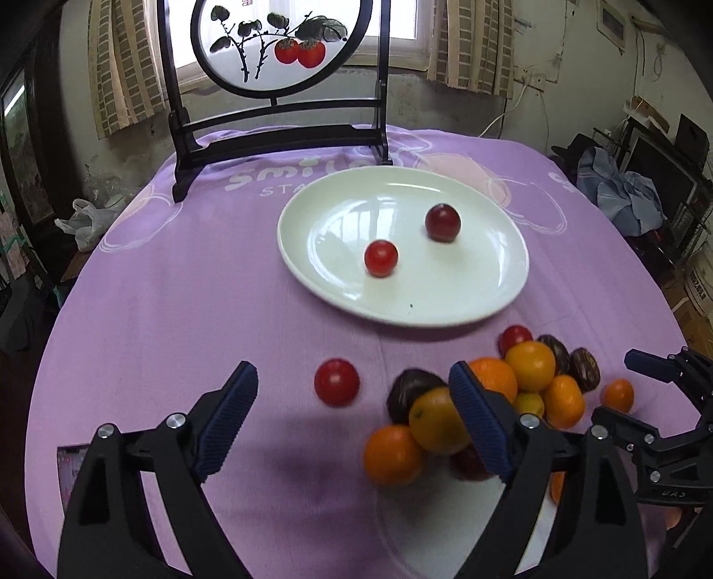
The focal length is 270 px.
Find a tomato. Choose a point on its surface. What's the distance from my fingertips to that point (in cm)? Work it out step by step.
Where the fingertips would meet: at (351, 364), depth ~ 13.1 cm
Tomato: at (335, 378), depth ~ 16.7 cm
Ahead = object depth - fingertip depth = 16.7 - 13.1 = 3.6 cm
Right of the fingertips ~ -1.1 cm
Down from the fingertips ~ 1.9 cm
Distance = sqrt(ahead**2 + right**2 + down**2) = sqrt(3.6**2 + (-1.1)**2 + 1.9**2) = 4.2 cm
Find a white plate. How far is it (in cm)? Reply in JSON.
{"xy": [459, 282], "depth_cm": 24.6}
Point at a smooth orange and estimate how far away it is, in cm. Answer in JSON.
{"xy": [496, 377], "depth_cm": 15.0}
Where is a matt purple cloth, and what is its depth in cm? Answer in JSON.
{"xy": [186, 290], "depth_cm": 24.0}
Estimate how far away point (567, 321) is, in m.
0.22
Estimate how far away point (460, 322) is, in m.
0.18
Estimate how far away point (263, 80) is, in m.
0.31
